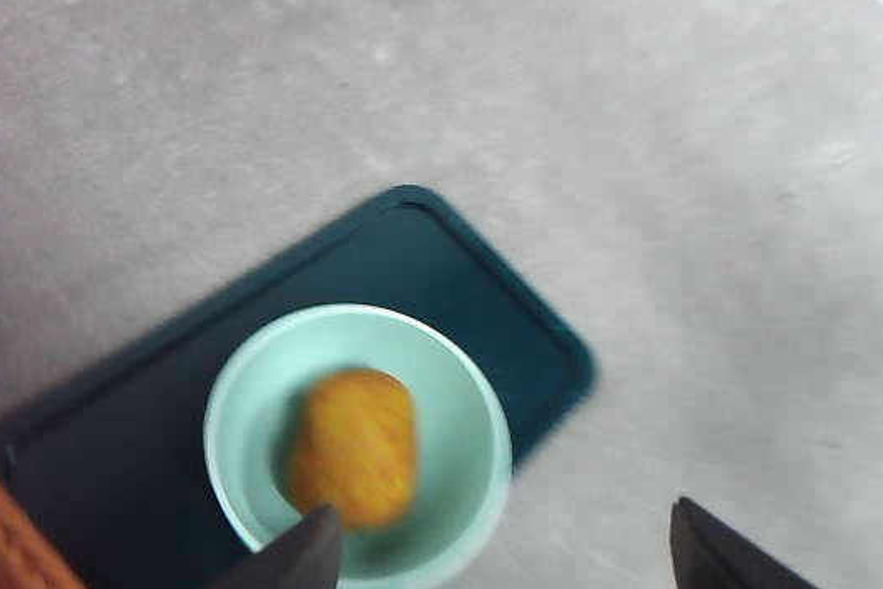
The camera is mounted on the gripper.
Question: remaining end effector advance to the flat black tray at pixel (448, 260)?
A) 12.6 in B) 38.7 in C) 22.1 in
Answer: A)

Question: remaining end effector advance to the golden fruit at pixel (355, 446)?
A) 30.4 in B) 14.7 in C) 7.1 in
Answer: C)

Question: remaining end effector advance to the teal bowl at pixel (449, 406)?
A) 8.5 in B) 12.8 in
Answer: A)

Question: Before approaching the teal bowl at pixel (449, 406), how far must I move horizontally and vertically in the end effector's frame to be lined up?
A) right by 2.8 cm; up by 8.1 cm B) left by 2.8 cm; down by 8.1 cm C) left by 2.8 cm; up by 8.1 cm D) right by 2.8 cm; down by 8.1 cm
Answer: B)

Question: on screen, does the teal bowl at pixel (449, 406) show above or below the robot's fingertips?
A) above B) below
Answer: A)

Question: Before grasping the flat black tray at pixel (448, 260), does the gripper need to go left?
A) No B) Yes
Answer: B)

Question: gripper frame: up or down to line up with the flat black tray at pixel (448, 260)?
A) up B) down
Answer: B)

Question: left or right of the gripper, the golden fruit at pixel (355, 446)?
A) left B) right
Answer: A)

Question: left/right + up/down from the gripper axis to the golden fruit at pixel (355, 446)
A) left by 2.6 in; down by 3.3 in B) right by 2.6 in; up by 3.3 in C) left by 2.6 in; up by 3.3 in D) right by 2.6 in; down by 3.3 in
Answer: A)

